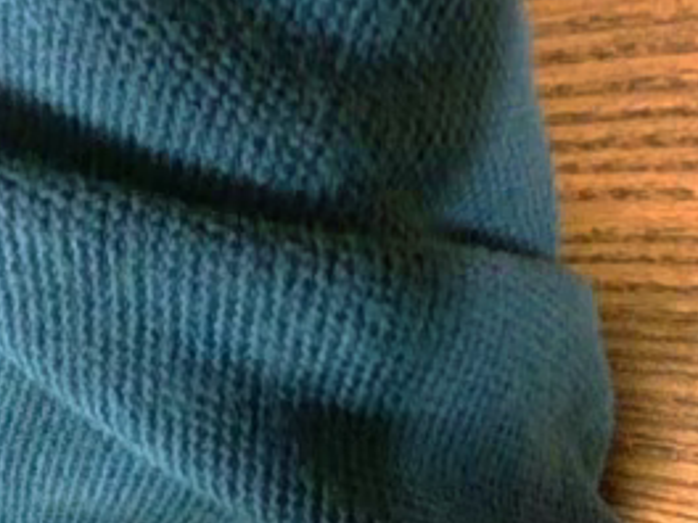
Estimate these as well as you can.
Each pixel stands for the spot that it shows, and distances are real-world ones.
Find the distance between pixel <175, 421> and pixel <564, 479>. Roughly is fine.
Roughly 0.04 metres.
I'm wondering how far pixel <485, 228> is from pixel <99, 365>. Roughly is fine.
My estimate is 0.04 metres.
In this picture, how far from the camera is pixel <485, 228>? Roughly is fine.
About 0.08 metres.
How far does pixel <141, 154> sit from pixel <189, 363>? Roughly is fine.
Best guess: 0.02 metres.
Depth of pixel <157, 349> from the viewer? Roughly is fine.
Its depth is about 0.07 metres.
